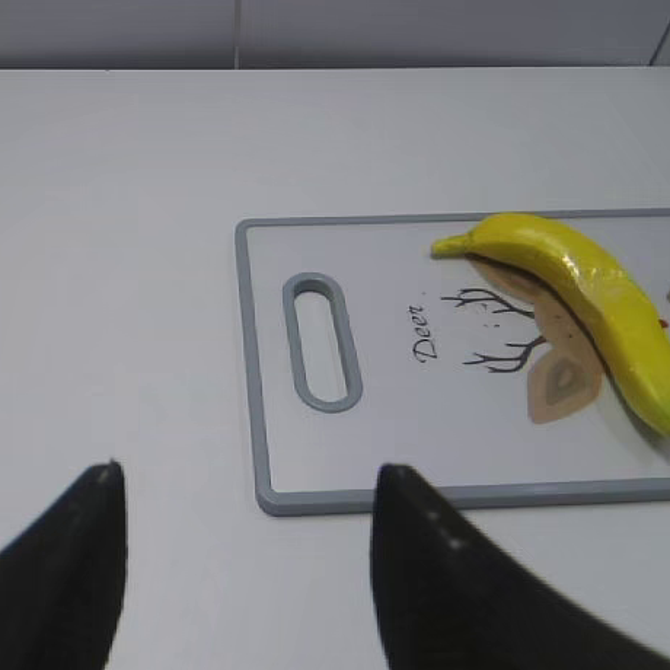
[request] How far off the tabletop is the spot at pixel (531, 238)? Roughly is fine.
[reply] 3 cm
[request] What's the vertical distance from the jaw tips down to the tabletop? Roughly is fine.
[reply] 24 cm
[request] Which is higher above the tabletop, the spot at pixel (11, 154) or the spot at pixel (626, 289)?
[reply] the spot at pixel (626, 289)
